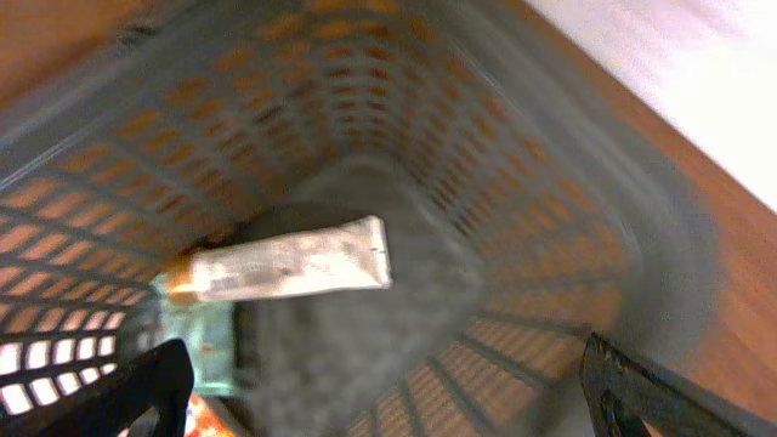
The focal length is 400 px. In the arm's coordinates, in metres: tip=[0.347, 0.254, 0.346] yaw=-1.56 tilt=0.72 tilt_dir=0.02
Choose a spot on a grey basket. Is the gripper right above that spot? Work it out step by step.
Grey basket: pixel (322, 101)
Going straight down, the gripper lands at: (391, 333)
Gap right in the picture ~ -0.059 m
Gap up in the picture ~ 0.190 m
Picture right, in the arm's axes = (cos(yaw), sin(yaw)) = (cos(-1.56), sin(-1.56)) = (0.011, -1.000)
Picture up, in the arm's axes = (-sin(yaw), cos(yaw)) = (1.000, 0.011)
Move = gap right * picture right + gap up * picture up = -0.059 * (0.011, -1.000) + 0.190 * (1.000, 0.011) = (0.189, 0.061) m
Goal = tip + move = (0.347, 0.254) + (0.189, 0.061) = (0.536, 0.315) m
Length of the move = sqrt(0.189**2 + 0.061**2) = 0.199 m
Lined up (within 0.02 m)? 0.199 >= 0.02, so no
